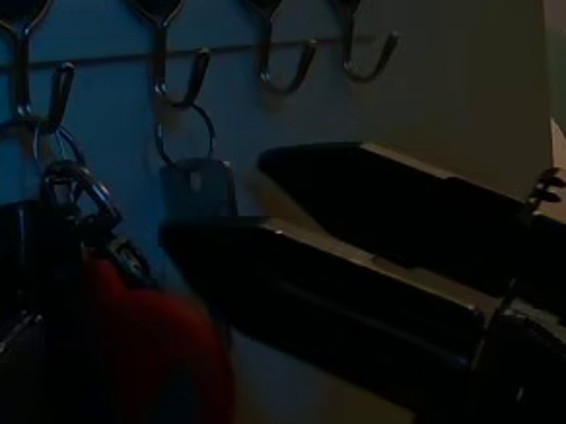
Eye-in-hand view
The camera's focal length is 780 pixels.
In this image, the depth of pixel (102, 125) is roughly 7.1 in.
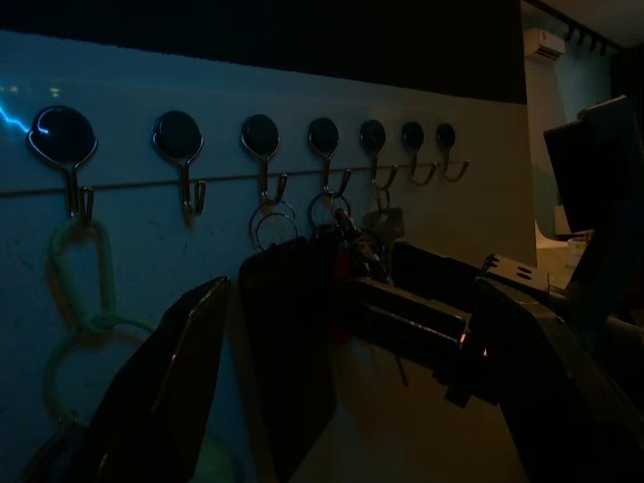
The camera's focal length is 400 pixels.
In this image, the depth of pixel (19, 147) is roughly 4.9 in.
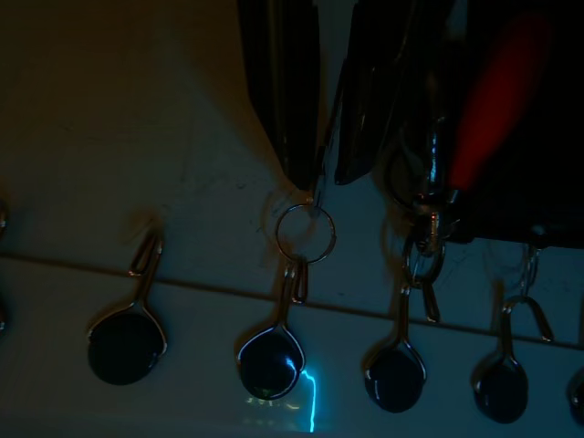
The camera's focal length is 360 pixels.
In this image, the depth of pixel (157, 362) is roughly 4.0 in.
